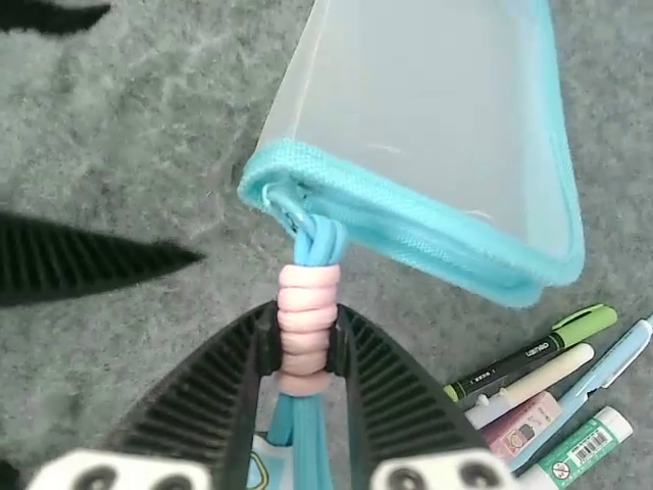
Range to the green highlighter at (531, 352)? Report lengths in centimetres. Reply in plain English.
The z-distance from the camera to the green highlighter at (531, 352) is 28.4 centimetres.

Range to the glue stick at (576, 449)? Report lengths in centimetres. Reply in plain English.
The z-distance from the camera to the glue stick at (576, 449) is 28.6 centimetres.

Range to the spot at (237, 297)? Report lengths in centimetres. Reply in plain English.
The z-distance from the camera to the spot at (237, 297) is 26.6 centimetres.

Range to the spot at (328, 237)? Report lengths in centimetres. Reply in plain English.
The z-distance from the camera to the spot at (328, 237) is 12.4 centimetres.

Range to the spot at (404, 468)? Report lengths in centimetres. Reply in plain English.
The z-distance from the camera to the spot at (404, 468) is 7.6 centimetres.

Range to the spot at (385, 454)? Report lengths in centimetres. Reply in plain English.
The z-distance from the camera to the spot at (385, 454) is 8.0 centimetres.

